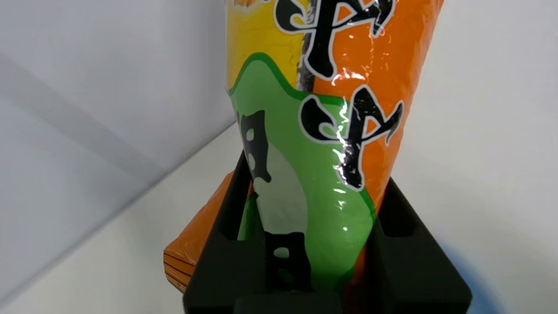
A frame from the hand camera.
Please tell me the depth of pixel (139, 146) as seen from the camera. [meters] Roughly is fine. 0.35 meters, roughly.
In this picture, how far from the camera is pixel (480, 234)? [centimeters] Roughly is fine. Looks like 31 centimeters.
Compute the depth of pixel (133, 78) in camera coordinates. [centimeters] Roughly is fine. Looks like 29 centimeters.
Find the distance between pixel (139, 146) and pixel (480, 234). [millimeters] Somewhere around 369 millimeters.
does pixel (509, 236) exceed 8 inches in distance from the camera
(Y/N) Y
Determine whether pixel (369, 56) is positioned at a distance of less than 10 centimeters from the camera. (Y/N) Y
